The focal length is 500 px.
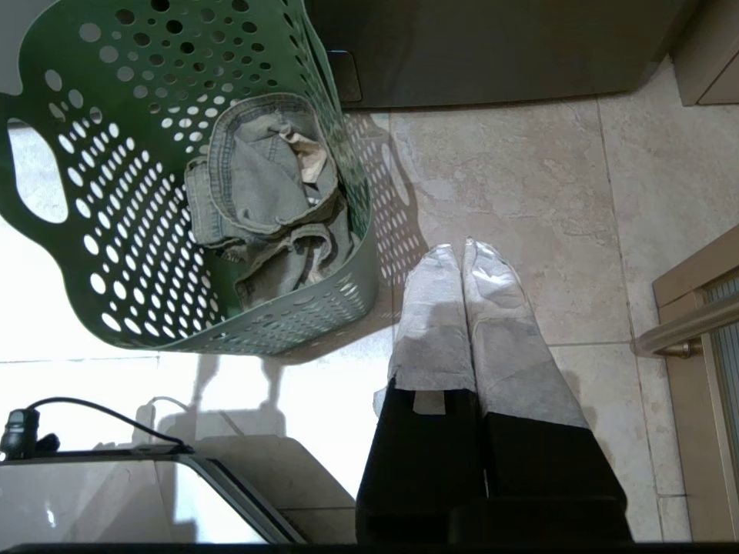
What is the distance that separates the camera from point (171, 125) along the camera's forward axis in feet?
2.321

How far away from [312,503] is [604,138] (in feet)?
2.227

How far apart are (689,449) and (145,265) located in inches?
27.07

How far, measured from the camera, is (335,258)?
28.24 inches

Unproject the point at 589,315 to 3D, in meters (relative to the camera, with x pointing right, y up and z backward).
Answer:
(0.308, -0.053, -0.669)

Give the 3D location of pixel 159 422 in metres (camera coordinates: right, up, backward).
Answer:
(-0.288, -0.200, -0.711)

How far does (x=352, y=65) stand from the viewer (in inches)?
26.97

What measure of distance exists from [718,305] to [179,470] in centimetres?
50.2

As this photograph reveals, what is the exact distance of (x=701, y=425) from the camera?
0.544 m

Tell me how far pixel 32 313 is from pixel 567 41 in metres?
0.848

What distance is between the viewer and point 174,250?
66.9 centimetres

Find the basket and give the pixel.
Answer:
(155, 253)

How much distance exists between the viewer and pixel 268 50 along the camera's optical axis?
63.5cm

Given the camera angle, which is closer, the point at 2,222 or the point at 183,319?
the point at 183,319

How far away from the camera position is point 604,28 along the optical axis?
0.609 metres

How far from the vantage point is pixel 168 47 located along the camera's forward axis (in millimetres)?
609

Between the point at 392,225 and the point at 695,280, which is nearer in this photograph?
the point at 695,280
